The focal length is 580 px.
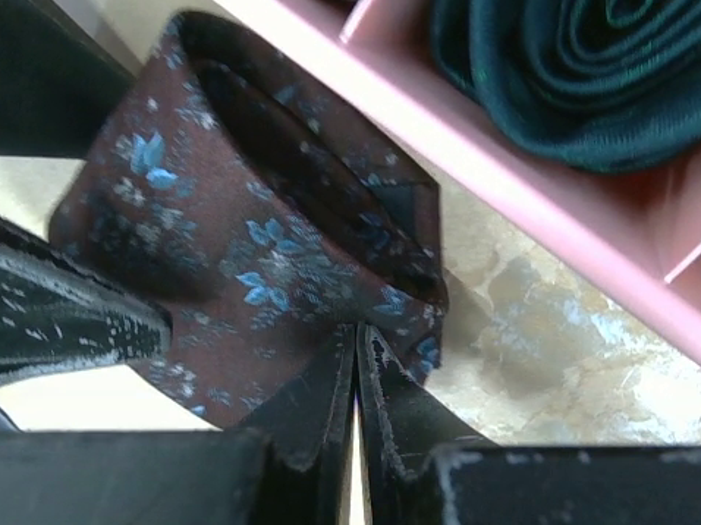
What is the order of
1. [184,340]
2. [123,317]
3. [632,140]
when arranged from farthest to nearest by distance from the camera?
1. [184,340]
2. [123,317]
3. [632,140]

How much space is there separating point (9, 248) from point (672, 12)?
0.415ft

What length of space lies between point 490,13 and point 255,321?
8.8cm

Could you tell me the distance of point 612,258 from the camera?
0.253 feet

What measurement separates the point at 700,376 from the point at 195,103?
149 millimetres

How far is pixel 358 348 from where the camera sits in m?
0.124

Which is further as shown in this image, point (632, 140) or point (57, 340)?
point (57, 340)

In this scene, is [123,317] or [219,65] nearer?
[123,317]

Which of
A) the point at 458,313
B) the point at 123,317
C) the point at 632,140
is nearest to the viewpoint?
the point at 632,140

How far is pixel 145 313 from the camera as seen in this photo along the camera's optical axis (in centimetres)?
12.5

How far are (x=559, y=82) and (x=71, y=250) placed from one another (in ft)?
0.406

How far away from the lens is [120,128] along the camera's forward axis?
13.8 centimetres

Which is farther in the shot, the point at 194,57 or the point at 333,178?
the point at 333,178

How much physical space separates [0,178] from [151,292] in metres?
0.132

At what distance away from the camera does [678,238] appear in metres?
0.084

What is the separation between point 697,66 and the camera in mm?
88

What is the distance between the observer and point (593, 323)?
163 millimetres

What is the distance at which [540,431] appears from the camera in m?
0.176

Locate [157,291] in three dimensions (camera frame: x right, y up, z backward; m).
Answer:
(-0.048, -0.007, -0.143)

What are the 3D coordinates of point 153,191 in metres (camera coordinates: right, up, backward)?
(-0.046, 0.016, -0.135)

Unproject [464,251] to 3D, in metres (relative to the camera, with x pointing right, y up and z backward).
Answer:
(0.034, 0.003, -0.171)

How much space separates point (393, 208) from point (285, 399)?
0.084 m

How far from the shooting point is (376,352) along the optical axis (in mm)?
124
